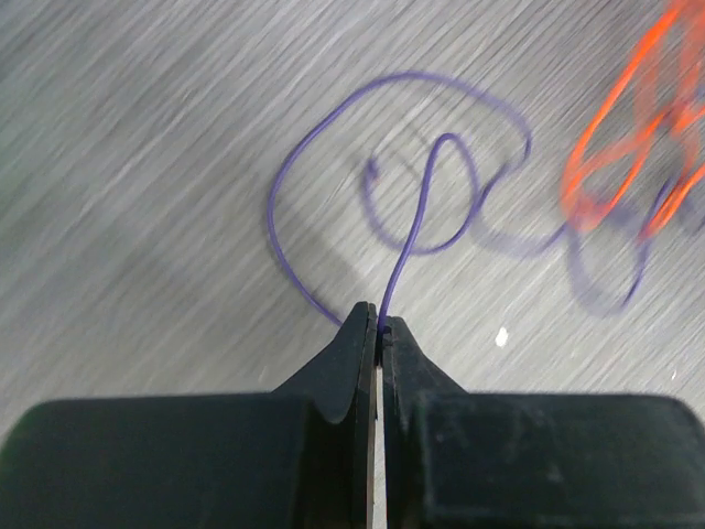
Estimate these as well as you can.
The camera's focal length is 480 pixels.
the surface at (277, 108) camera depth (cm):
16.0
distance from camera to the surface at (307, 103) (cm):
16.2
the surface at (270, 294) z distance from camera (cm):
17.2
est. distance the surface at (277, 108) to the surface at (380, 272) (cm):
6.8
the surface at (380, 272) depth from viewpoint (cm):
17.8
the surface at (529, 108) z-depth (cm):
17.5
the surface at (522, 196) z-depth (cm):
18.2
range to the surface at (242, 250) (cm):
16.8
